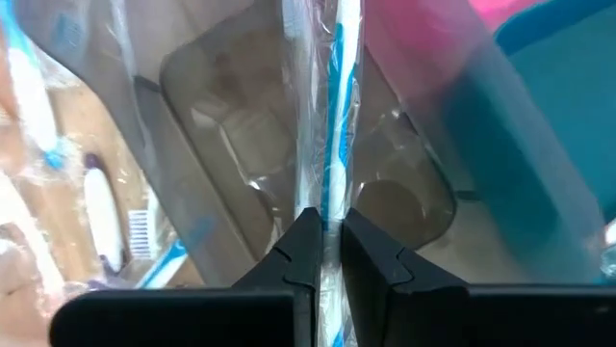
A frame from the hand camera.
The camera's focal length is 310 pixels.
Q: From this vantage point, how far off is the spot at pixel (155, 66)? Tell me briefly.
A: The camera sees the spot at pixel (155, 66) at a depth of 18.5 centimeters.
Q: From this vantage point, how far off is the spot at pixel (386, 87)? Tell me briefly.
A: The camera sees the spot at pixel (386, 87) at a depth of 18.3 centimeters.
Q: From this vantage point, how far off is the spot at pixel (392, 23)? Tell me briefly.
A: The camera sees the spot at pixel (392, 23) at a depth of 16.3 centimeters.
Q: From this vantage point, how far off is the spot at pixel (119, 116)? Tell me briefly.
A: The camera sees the spot at pixel (119, 116) at a depth of 18.5 centimeters.
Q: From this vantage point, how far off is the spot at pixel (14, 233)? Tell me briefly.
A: The camera sees the spot at pixel (14, 233) at a depth of 18.3 centimeters.
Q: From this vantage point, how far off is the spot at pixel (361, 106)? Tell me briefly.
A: The camera sees the spot at pixel (361, 106) at a depth of 18.4 centimeters.
